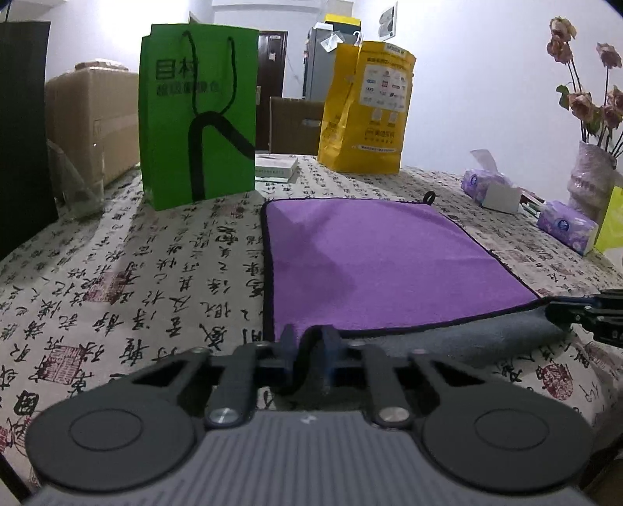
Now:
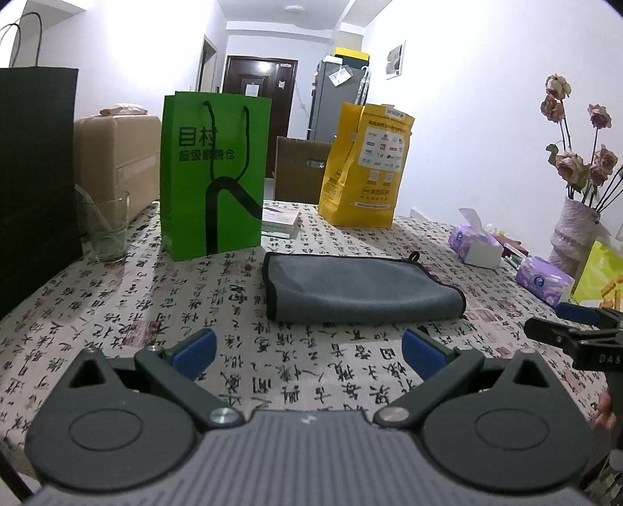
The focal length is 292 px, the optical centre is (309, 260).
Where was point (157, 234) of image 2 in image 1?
[140, 189]
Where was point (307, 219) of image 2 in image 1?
[306, 167]
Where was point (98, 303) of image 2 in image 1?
[64, 260]
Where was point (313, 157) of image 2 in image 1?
[309, 116]
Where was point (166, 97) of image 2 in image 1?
[143, 36]
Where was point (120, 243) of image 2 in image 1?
[97, 198]
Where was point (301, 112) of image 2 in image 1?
[294, 82]
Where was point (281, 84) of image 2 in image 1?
[272, 56]
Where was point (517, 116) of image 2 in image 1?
[520, 66]
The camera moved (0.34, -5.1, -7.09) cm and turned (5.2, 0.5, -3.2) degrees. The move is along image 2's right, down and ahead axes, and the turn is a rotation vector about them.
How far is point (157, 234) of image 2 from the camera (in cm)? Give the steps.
In image 1: (140, 189)
Lens distortion: too large to triangulate
Depth by eye ≈ 52.3 cm
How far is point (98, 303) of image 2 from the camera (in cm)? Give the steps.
In image 1: (64, 260)
Lens distortion: too large to triangulate
Depth by eye ≈ 30.6 cm
